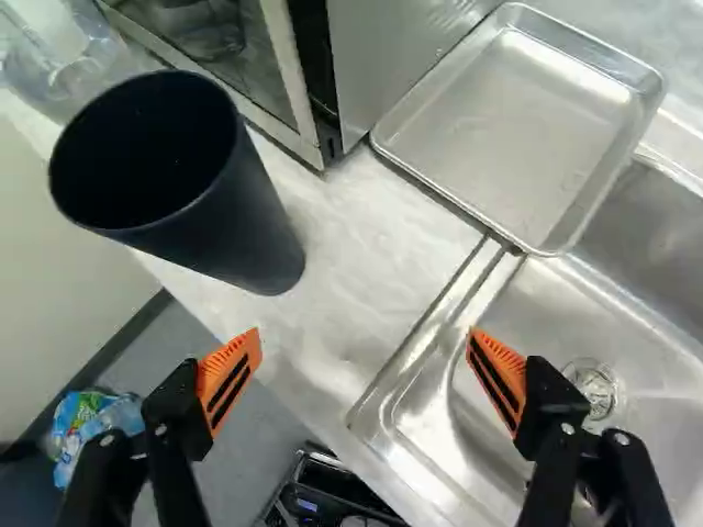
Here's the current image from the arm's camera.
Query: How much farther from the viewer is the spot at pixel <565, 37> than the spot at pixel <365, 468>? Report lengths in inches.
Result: 3.9 in.
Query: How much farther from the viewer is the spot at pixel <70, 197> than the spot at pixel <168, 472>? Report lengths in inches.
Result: 1.1 in.
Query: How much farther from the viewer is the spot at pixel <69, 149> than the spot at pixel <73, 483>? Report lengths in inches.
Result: 1.4 in.
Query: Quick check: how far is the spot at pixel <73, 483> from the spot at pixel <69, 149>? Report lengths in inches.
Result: 5.5 in.
